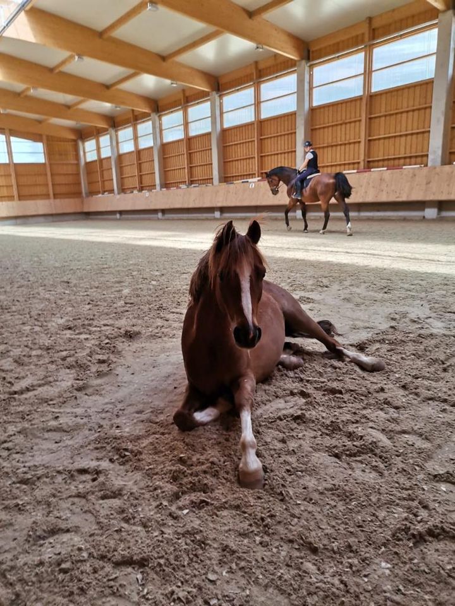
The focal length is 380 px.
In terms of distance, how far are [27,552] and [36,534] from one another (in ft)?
0.24

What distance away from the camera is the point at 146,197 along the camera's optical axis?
2584 cm

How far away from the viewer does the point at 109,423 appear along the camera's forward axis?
2207 mm

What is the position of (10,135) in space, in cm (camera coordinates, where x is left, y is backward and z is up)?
(1690, -2961, 1306)

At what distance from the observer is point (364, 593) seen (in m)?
1.15

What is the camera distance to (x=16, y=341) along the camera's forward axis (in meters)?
3.64

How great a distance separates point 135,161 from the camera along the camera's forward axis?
2741 centimetres

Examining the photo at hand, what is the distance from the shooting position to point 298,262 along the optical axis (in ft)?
23.2

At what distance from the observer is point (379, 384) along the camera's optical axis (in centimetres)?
251

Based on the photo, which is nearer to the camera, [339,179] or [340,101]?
[339,179]

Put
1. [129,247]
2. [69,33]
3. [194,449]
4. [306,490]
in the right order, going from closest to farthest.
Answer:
[306,490] → [194,449] → [129,247] → [69,33]

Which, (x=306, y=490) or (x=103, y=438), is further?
(x=103, y=438)

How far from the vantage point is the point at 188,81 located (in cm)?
1928

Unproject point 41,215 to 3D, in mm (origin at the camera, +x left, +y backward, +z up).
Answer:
(15254, -31172, 7174)

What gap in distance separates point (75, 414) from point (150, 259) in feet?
20.7

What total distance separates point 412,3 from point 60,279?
1556 centimetres

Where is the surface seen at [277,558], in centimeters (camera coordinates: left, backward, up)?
(-17, -128, -86)

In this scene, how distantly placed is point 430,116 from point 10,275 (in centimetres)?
1495

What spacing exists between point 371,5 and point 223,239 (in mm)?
16988

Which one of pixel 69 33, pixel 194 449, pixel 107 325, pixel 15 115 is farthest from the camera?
pixel 15 115

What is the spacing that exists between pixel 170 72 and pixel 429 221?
538 inches

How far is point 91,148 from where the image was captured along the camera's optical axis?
32.2m

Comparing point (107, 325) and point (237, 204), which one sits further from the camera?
point (237, 204)
